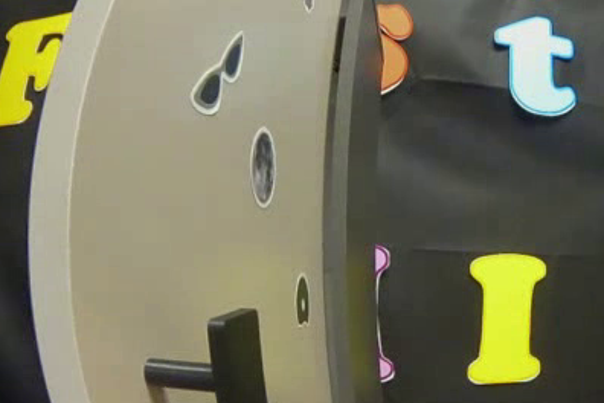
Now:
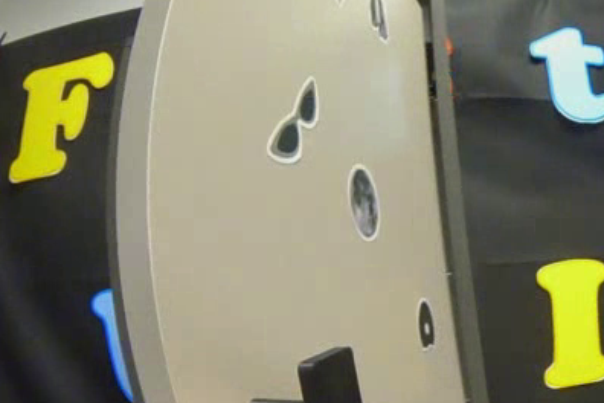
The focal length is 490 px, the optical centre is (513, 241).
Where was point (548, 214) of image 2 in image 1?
[491, 205]
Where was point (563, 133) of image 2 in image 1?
[517, 124]
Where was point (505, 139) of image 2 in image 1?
[456, 124]
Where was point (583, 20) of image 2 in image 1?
[558, 11]
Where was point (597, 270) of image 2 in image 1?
[535, 268]
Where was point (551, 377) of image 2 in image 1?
[474, 372]
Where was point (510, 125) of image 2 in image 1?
[463, 111]
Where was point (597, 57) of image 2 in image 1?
[564, 49]
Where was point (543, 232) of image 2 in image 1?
[483, 223]
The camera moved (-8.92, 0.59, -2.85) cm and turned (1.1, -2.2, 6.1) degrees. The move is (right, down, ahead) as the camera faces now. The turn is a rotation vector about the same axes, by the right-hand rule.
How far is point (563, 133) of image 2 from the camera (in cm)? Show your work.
Same point in image 1: (517, 124)
Lens distortion: too large to triangulate
Estimated depth ≈ 103.8 cm
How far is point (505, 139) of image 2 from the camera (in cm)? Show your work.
Same point in image 1: (456, 124)
Lens distortion: too large to triangulate
Estimated depth ≈ 99.8 cm
